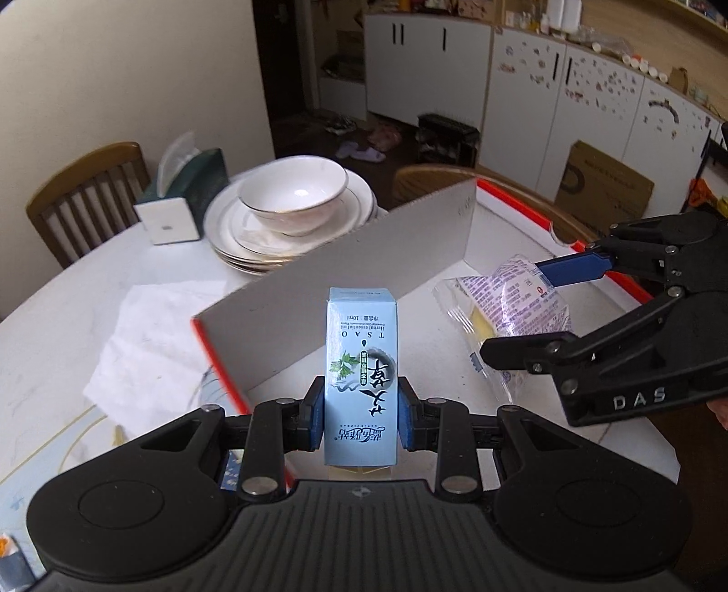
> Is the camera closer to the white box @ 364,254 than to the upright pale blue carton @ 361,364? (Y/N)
N.
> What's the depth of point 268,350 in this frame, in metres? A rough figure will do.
0.26 metres or so.
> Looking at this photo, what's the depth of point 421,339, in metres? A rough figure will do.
About 0.31 metres.
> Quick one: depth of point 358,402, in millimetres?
Depth: 124 millimetres.
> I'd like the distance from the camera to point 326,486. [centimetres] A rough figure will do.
About 6 centimetres.
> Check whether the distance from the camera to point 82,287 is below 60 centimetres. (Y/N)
Y.
